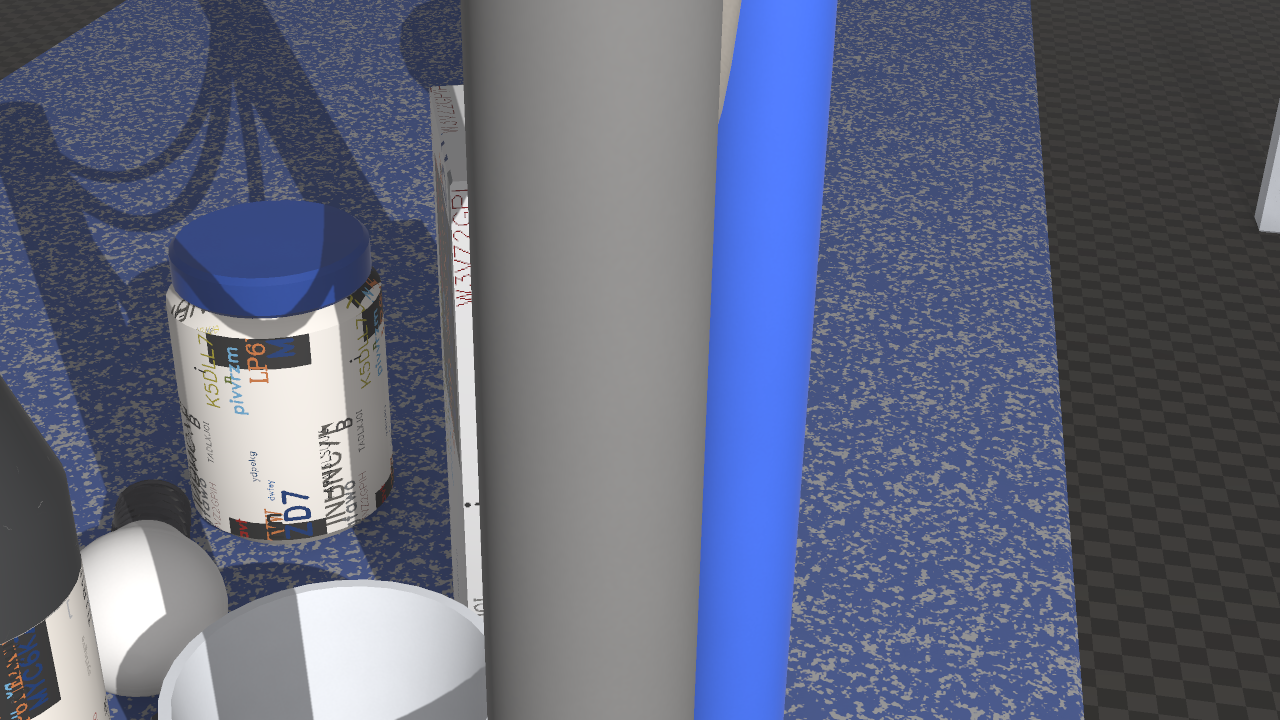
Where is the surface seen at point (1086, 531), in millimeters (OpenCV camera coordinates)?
(510, 196, 1890)

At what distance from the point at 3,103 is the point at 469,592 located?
0.67 meters

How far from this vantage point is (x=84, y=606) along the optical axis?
0.39 m

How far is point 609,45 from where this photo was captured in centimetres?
13.1

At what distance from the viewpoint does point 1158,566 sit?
6.012 feet

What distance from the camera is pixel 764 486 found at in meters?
0.38

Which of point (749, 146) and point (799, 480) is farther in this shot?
point (799, 480)

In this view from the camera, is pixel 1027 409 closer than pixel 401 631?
No

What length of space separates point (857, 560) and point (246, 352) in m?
0.23

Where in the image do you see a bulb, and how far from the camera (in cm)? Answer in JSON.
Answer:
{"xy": [149, 588], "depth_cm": 49.7}

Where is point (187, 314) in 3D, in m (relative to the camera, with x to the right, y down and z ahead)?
(-0.153, -0.015, 0.559)

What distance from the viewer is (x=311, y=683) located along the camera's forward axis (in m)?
0.44

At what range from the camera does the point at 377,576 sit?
0.58 metres

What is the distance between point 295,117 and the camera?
973mm

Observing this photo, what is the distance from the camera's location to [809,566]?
591 mm

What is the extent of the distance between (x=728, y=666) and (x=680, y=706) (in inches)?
9.42

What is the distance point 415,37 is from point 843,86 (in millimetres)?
290

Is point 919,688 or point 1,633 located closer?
point 1,633
